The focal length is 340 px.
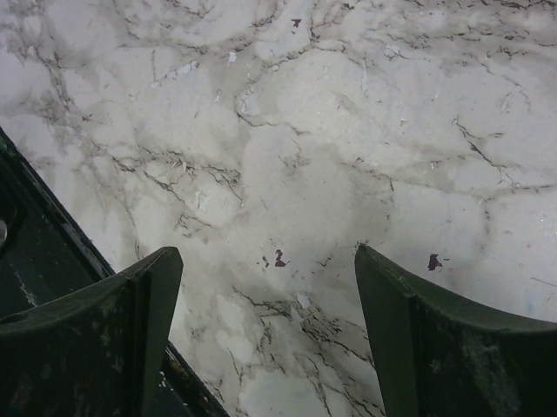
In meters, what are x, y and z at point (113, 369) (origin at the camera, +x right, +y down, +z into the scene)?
(-0.044, 0.042, 0.089)

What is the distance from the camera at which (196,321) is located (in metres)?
0.213

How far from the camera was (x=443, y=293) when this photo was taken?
9.1 centimetres

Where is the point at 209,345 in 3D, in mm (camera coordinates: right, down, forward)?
(-44, 82, 207)

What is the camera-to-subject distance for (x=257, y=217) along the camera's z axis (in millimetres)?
199

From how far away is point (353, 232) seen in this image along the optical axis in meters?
0.171

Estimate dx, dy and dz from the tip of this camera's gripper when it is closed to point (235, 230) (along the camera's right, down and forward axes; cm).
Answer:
(-2.2, -0.8, 5.6)

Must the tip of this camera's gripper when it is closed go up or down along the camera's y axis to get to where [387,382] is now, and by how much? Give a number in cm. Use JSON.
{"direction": "down", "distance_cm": 3.4}

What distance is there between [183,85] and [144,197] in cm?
8.4

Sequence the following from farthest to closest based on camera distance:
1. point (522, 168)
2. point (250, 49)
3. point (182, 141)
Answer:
point (182, 141)
point (250, 49)
point (522, 168)

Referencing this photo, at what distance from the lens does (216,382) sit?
0.202 m

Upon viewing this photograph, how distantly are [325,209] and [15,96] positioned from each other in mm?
370

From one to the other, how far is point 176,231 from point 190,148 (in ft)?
0.186

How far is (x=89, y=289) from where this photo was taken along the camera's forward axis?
9.6cm

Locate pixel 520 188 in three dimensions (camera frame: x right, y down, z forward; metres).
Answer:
(0.099, -0.009, 0.139)

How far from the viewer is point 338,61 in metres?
0.183

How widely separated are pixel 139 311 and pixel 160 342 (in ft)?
0.080

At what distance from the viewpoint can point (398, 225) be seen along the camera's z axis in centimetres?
16.1

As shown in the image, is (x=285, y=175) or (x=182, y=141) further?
(x=182, y=141)

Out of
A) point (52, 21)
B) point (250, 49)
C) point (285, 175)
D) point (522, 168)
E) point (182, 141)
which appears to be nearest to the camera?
point (522, 168)

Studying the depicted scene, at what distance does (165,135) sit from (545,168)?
0.219 meters

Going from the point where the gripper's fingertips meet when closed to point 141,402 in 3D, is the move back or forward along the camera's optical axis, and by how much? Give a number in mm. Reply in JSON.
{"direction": "back", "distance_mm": 44}

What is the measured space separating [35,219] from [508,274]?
37.0 centimetres

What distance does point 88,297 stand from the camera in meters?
0.089

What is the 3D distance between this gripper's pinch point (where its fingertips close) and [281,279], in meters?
0.043

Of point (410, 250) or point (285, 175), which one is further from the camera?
point (285, 175)

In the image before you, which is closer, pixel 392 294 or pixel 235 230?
pixel 392 294
